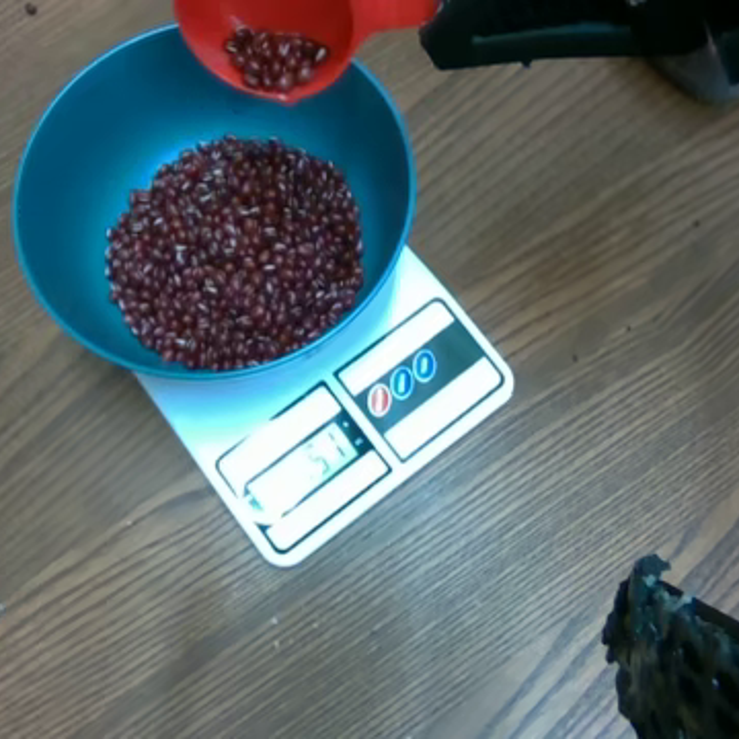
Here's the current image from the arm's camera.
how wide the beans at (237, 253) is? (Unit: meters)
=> 0.126 meters
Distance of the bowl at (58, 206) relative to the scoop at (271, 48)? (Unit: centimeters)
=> 12.6 centimeters
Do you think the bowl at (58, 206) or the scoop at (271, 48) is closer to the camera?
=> the scoop
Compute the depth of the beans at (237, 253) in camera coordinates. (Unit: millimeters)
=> 315 millimeters
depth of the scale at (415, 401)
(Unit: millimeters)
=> 332 millimeters
